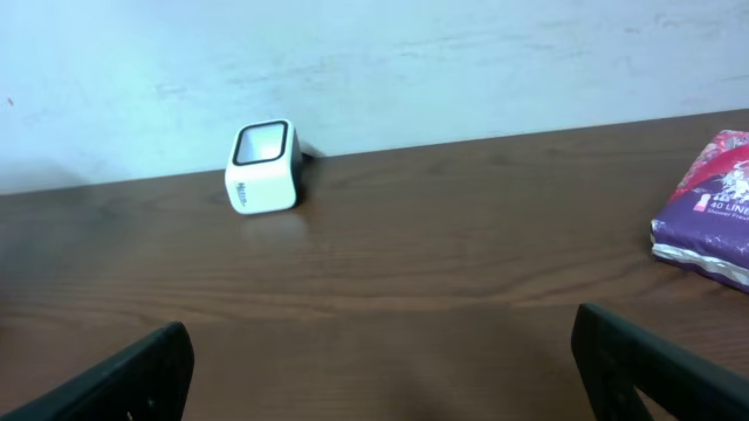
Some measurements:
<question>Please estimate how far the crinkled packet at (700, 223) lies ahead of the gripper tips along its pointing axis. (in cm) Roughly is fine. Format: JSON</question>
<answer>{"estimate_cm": 18}</answer>
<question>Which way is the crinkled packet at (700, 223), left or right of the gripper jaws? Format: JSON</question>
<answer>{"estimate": "right"}</answer>
